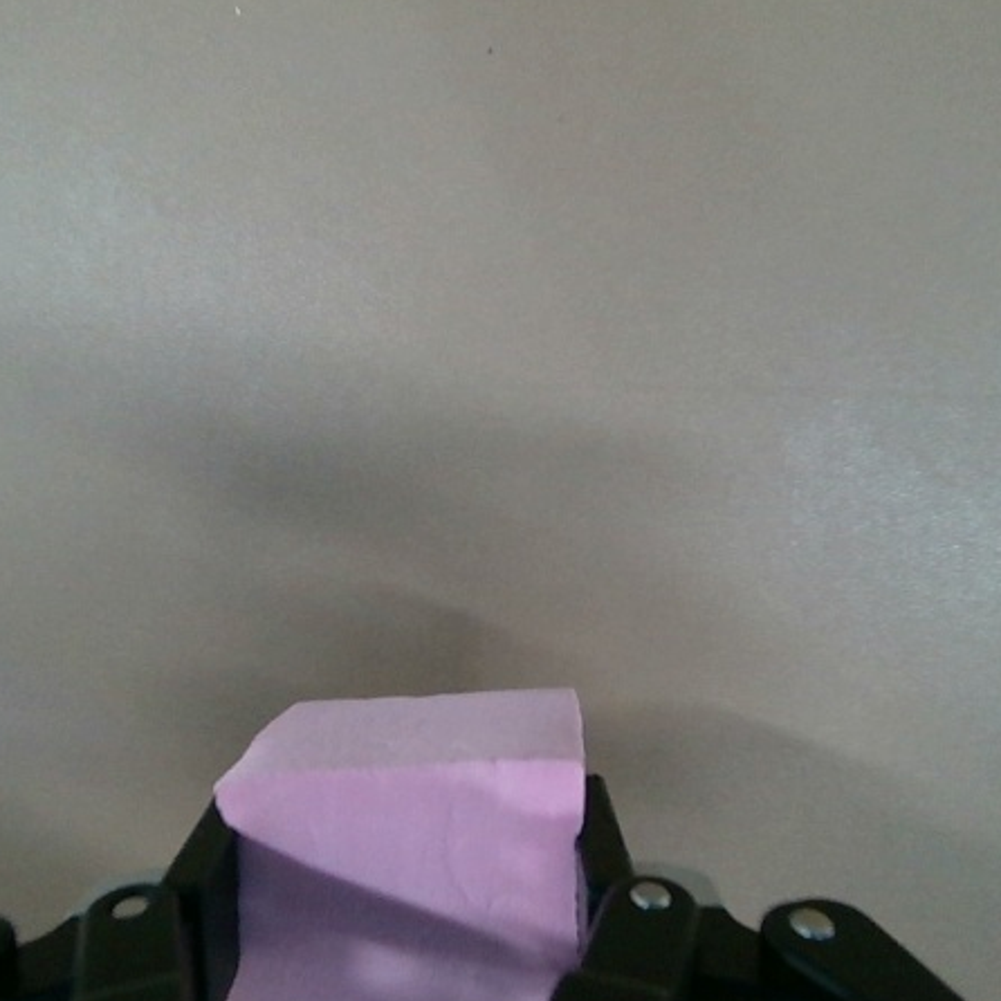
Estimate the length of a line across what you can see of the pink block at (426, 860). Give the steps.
Actual span ≈ 5.3 cm
Opposite edges: (241, 862), (576, 859)
Apparent span = √((576 - 241)² + (862 - 859)²) = 335 px
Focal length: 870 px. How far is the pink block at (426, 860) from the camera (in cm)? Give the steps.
Distance = focal length · actual span / apparent span = 870 · 5.3 / 335 = 13.8 cm
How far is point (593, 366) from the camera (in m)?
0.244
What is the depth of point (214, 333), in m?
0.269
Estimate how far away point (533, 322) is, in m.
0.247
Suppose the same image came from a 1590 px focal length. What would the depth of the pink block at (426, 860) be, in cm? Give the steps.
Distance = focal length · actual span / apparent span = 1590 · 5.3 / 335 = 25.2 cm
